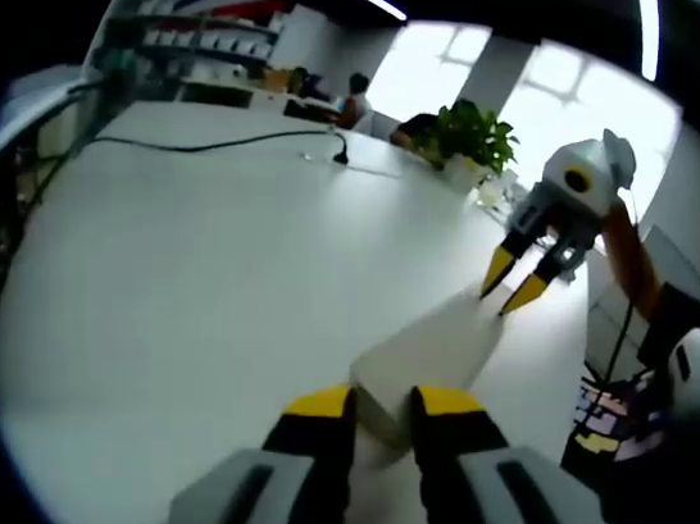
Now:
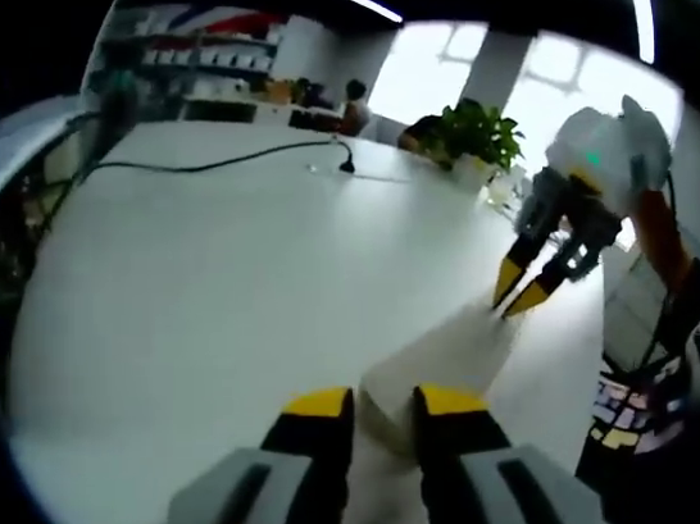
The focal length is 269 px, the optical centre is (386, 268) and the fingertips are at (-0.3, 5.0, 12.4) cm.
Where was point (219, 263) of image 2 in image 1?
[210, 243]
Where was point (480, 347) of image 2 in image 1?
[466, 341]
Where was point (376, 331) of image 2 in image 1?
[363, 319]
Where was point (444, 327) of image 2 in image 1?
[430, 319]
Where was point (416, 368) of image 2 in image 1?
[406, 358]
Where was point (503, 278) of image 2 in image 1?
[490, 274]
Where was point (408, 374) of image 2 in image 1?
[397, 362]
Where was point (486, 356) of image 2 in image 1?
[472, 351]
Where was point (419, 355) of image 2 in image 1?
[408, 346]
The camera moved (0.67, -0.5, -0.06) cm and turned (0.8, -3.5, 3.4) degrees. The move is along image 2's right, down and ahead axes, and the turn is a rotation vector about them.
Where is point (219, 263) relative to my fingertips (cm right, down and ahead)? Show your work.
Match in image 1: (210, 243)
Lens distortion: too large to triangulate
Estimated depth ≈ 19.4 cm
Right of the camera ≈ -14.0 cm
Down from the camera ≈ -0.5 cm
Offset = (right, down, depth) - fingertips = (-14.0, -0.5, 19.4) - (-0.3, 5.0, 12.4) = (-13.7, -5.5, 7.0) cm
Between the fingers? no
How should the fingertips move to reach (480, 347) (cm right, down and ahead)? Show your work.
Match in image 1: (466, 341)
Lens distortion: too large to triangulate
Estimated depth ≈ 18.8 cm
Right of the camera ≈ 7.0 cm
Down from the camera ≈ 6.0 cm
Offset = (right, down, depth) - fingertips = (7.0, 6.0, 18.8) - (-0.3, 5.0, 12.4) = (7.3, 1.0, 6.4) cm
Between the fingers? no
